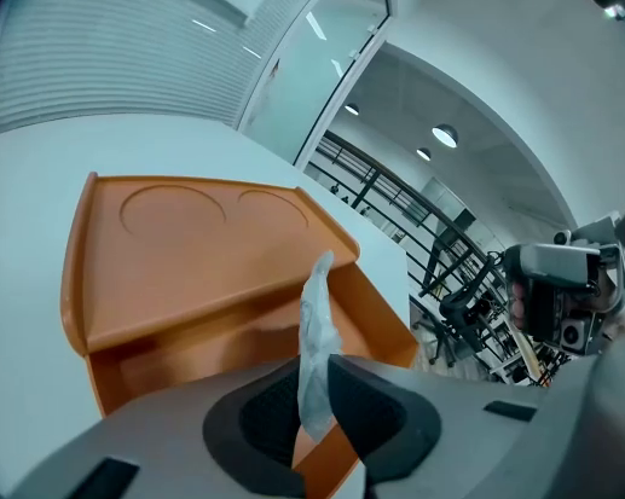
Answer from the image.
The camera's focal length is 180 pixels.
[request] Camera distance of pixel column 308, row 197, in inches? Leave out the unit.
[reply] 10
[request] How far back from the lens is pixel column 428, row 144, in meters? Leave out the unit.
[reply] 4.12
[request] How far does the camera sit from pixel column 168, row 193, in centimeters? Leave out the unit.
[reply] 13
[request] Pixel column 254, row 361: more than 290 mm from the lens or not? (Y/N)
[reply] N
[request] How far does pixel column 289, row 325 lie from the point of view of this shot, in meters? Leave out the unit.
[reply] 0.18
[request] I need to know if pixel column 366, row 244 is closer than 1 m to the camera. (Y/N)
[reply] Y
